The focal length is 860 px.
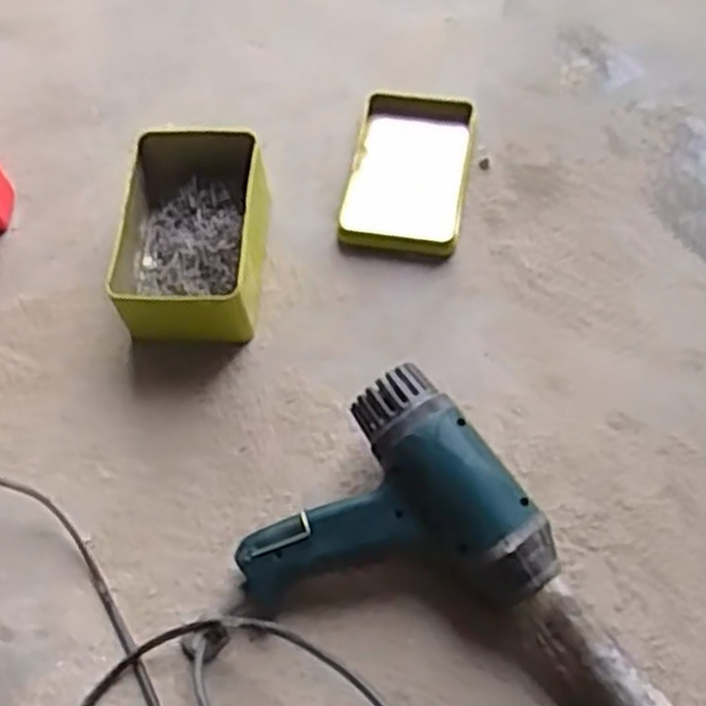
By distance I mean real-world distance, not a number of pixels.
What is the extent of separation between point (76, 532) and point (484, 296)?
31.9 cm

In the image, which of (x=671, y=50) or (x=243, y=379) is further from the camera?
(x=671, y=50)

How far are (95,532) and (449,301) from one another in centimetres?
28.6

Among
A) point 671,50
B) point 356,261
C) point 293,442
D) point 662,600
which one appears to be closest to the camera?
point 662,600

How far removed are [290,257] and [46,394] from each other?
0.646 ft

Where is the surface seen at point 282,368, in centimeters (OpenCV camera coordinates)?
(-4.9, 1.1, 59.7)

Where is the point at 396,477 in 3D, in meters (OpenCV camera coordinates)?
(0.026, 0.073, 0.503)

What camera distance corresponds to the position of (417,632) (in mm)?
506

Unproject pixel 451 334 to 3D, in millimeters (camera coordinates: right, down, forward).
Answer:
(69, -13, 601)

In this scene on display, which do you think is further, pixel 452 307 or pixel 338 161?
pixel 338 161

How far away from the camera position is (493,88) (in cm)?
70.6

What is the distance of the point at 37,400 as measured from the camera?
59.5 centimetres

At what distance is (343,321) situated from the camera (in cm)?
61.1

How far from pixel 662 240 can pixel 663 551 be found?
0.760 feet

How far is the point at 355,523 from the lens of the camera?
0.501 m

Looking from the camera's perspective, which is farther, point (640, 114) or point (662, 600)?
point (640, 114)

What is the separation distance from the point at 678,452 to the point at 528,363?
0.367 ft

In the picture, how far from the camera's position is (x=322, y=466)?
56.3 centimetres

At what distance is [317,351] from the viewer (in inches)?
23.62

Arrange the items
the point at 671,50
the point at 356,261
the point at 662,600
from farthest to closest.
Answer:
the point at 671,50
the point at 356,261
the point at 662,600

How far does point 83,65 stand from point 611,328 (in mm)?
479

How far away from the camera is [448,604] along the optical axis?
51.1 centimetres

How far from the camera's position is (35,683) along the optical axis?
509mm
